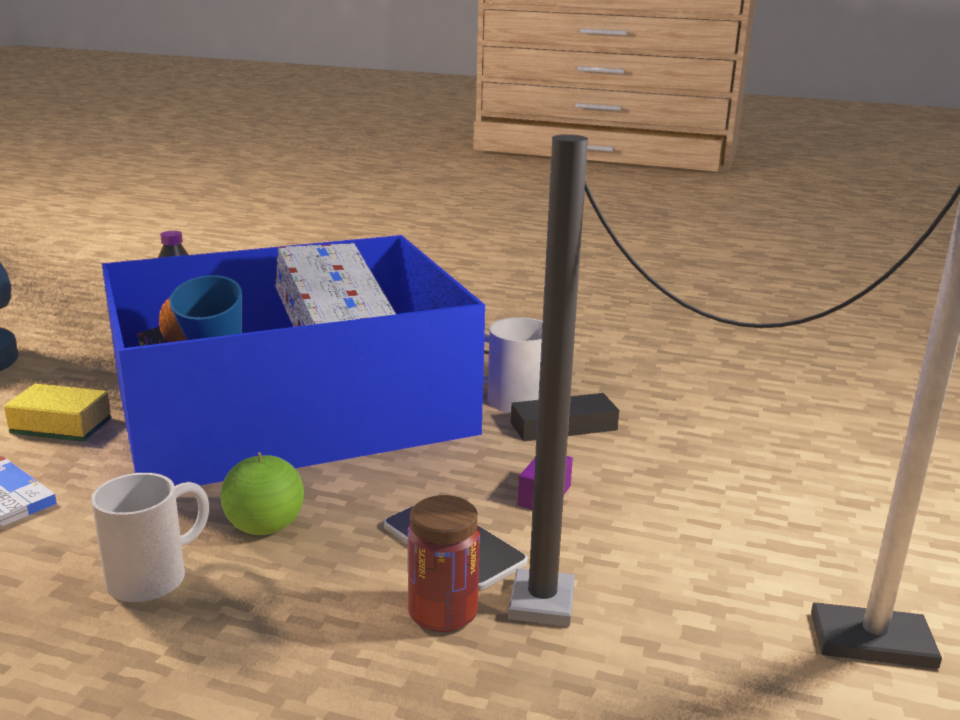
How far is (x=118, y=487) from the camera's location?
0.887 m

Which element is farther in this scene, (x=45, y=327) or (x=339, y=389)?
(x=45, y=327)

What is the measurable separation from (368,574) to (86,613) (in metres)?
0.252

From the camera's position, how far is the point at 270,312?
1.320 metres

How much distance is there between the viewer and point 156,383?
38.92 inches

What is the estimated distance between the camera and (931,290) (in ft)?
5.624

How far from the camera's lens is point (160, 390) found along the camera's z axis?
3.258ft

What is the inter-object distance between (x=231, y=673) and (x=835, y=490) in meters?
0.677

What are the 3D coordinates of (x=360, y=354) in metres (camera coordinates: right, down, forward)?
(-0.133, -0.006, 1.068)

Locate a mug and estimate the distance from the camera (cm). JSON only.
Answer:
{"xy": [143, 535], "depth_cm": 84.3}

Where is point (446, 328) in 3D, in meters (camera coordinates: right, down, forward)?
(-0.038, -0.036, 1.099)

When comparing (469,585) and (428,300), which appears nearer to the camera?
(469,585)

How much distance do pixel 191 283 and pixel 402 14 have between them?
3485 mm

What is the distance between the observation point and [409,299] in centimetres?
134.9

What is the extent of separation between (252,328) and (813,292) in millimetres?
977

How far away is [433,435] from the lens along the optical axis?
1.148 m

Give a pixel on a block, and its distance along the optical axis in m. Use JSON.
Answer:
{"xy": [581, 416], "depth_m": 1.171}

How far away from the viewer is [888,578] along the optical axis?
0.803 m

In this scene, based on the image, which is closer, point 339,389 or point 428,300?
point 339,389
